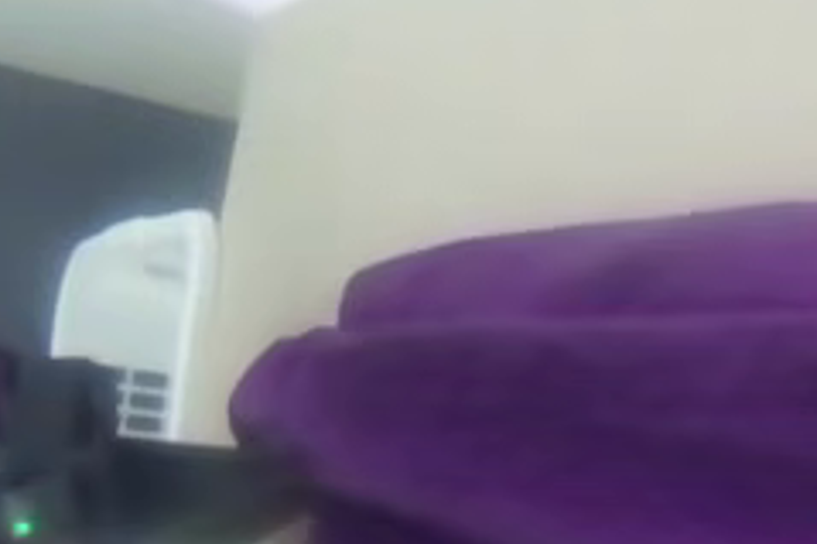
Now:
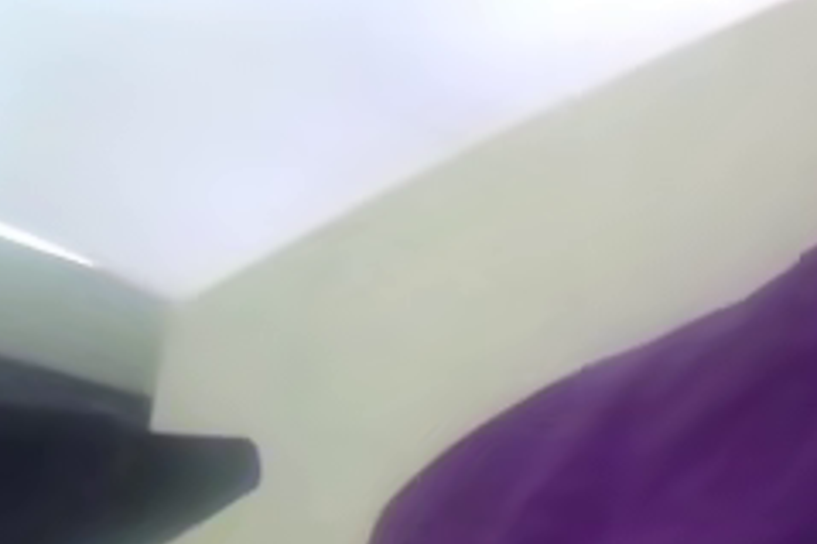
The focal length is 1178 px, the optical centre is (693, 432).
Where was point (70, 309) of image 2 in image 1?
[135, 27]
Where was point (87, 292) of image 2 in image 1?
[154, 8]
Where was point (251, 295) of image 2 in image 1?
[354, 4]
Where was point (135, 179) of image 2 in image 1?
out of view
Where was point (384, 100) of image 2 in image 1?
out of view
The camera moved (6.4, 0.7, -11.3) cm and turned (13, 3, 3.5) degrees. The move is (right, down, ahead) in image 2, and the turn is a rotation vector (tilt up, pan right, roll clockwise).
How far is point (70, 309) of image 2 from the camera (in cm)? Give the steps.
In image 1: (135, 27)
Lens distortion: too large to triangulate
Depth ~ 130.4 cm
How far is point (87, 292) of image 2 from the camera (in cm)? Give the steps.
In image 1: (154, 8)
Lens distortion: too large to triangulate
Depth ~ 122.5 cm
